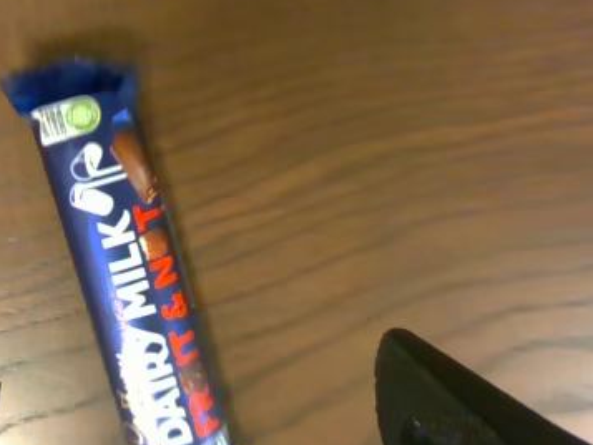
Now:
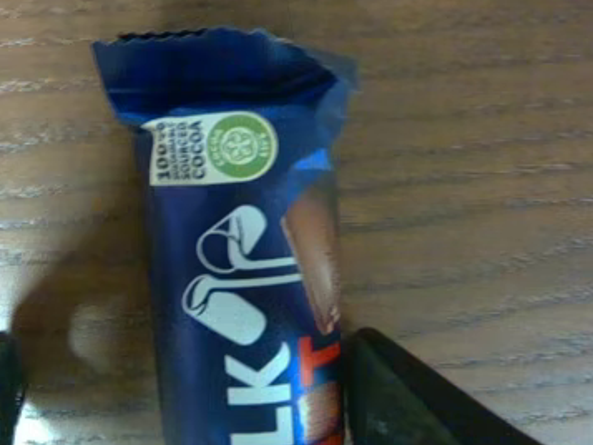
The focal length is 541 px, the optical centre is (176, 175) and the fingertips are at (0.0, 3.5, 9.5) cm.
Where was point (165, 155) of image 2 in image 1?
[46, 128]
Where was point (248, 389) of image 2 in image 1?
[111, 238]
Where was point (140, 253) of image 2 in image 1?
[50, 191]
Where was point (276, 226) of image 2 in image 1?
[107, 151]
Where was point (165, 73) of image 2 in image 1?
[38, 89]
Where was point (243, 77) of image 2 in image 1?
[78, 83]
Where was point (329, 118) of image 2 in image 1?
[126, 94]
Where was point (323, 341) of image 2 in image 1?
[147, 207]
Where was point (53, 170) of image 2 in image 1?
out of view
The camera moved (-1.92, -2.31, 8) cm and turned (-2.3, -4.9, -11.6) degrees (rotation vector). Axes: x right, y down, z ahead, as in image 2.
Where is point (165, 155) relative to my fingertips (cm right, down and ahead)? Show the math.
Same point in image 1: (46, 128)
Lens distortion: small
With the camera's turn undone = (46, 128) rotated by (2.3, 4.9, 11.6) degrees = (107, 87)
Parallax in y = 87 − 155 = -68 px
Pixels from centre = 87 − 175 = -88 px
Depth = (focal length × move down − pixels from centre × move ahead) ÷ parallax = (541 × (-2.31) − (-88) × 8) ÷ (-68) = (-1249.71 − (-704)) ÷ (-68) = -545.71 ÷ (-68) = 8.0 cm
Right of the camera = (x − centre x) × depth ÷ focal length = (165 − 176) × 8.0 ÷ 541 = -0.2 cm
Down from the camera = (y − centre y) × depth ÷ focal length = (155 − 175) × 8.0 ÷ 541 = -0.3 cm
From the fingertips = (right, down, depth) − fingertips = (-0.2, -0.3, 8.0) − (0.0, 3.5, 9.5) = (-0.2, -3.8, -1.5) cm
Between the fingers? no
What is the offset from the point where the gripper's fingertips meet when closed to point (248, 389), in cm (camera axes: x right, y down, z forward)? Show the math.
Same point in image 1: (111, 238)
Lens distortion: small
With the camera's turn undone = (111, 238) rotated by (2.3, 4.9, 11.6) degrees = (148, 206)
Parallax in y = 206 − 389 = -183 px
Pixels from centre = 206 − 175 = 31 px
Depth = (focal length × move down − pixels from centre × move ahead) ÷ parallax = (541 × (-2.31) − 31 × 8) ÷ (-183) = (-1249.71 − 248) ÷ (-183) = -1497.71 ÷ (-183) = 8.2 cm
Right of the camera = (x − centre x) × depth ÷ focal length = (248 − 176) × 8.2 ÷ 541 = 1.1 cm
Down from the camera = (y − centre y) × depth ÷ focal length = (389 − 175) × 8.2 ÷ 541 = 3.2 cm
From the fingertips = (right, down, depth) − fingertips = (1.1, 3.2, 8.2) − (0.0, 3.5, 9.5) = (1.1, -0.3, -1.3) cm
Between the fingers? yes
